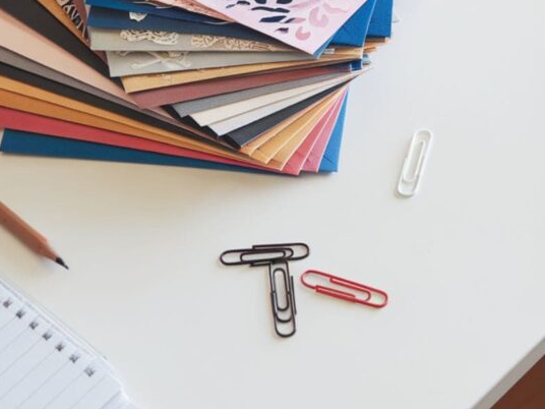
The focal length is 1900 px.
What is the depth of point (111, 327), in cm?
68.4
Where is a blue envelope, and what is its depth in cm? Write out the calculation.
Position in the image: (141, 156)
Opposite edges: (0, 150), (338, 153)
Span in pixels = sqrt((338 - 0)^2 + (153 - 150)^2) = 338 px
True span: about 12.9 cm
Depth = focal length * true span / span in pixels = 1900 * 12.9 / 338 = 72.5 cm
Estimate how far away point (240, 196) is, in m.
0.71
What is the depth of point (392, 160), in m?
0.72
